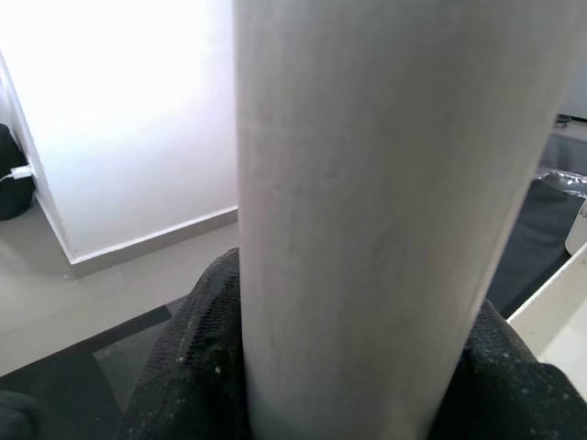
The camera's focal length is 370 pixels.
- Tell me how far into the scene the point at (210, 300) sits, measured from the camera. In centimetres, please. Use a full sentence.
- The camera is separated from the point at (210, 300) by 7 centimetres.
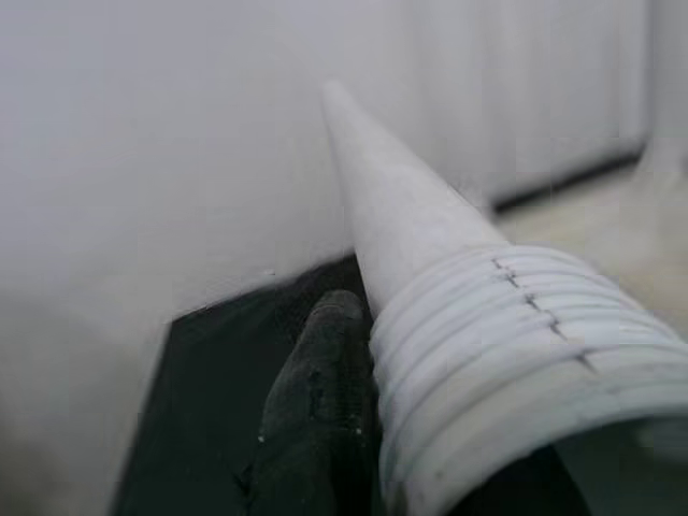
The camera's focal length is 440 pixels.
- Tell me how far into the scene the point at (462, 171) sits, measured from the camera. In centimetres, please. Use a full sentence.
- The camera is separated from the point at (462, 171) by 63 centimetres.
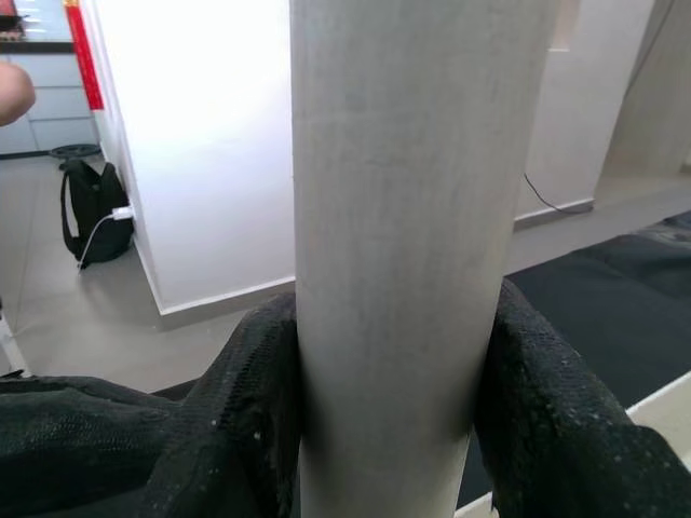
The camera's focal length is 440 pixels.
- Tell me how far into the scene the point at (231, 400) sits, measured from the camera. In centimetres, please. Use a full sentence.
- The camera is separated from the point at (231, 400) by 6 centimetres.
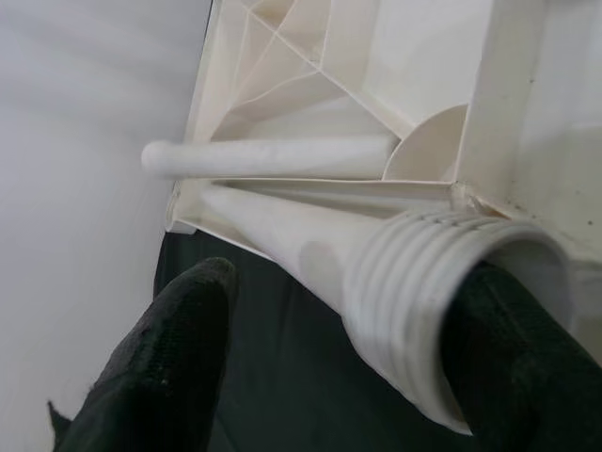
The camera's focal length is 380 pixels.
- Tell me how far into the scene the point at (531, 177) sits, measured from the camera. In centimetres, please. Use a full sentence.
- The camera is separated from the point at (531, 177) by 13 centimetres.
